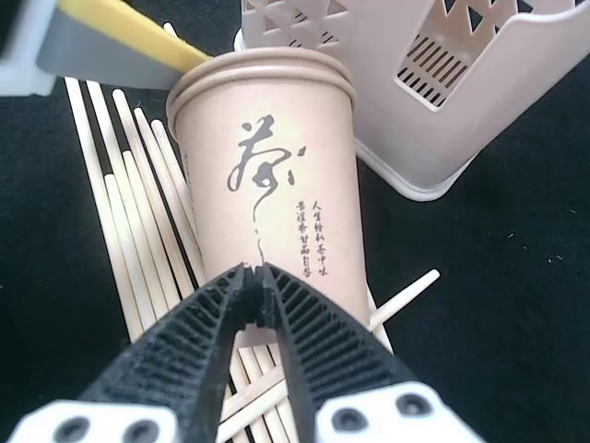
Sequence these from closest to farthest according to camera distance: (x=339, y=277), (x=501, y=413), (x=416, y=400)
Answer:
(x=416, y=400) < (x=339, y=277) < (x=501, y=413)

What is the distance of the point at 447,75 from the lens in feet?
0.662

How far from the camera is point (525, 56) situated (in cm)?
12.8

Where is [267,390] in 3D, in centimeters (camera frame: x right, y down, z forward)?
(-0.9, 7.0, 16.8)

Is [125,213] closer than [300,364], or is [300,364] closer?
[300,364]

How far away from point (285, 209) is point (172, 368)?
0.197 ft

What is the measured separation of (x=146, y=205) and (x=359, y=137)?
0.108m

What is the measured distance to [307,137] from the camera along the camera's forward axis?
0.455 ft

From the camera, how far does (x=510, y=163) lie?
0.742ft

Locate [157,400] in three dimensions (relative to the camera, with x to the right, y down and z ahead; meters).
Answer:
(-0.025, 0.036, 0.081)

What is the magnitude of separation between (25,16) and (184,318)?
0.083 meters

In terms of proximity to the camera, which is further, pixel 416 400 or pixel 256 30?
pixel 256 30

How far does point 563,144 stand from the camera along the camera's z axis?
0.236 metres

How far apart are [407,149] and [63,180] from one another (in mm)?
158

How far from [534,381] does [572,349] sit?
0.026 meters

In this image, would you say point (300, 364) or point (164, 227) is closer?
point (300, 364)

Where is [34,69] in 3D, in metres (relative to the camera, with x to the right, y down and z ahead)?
(-0.068, -0.039, 0.112)

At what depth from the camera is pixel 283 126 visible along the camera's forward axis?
136 mm

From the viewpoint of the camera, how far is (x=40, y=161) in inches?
7.62

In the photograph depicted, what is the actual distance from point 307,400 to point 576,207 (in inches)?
8.11

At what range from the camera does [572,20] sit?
0.113 meters

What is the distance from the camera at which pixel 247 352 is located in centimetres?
17.2

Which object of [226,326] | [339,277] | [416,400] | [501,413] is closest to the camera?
[416,400]
